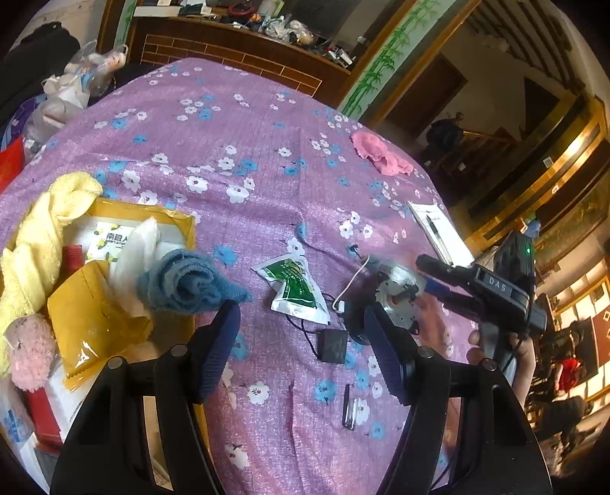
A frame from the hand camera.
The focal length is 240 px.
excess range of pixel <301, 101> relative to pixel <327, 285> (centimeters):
26.0
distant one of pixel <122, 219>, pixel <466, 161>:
pixel <466, 161>
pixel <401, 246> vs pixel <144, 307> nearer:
pixel <144, 307>
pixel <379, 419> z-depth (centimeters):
18.8
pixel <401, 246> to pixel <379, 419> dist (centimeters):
27.1
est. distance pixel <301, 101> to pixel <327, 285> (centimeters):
49.0
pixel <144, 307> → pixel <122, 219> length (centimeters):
8.4
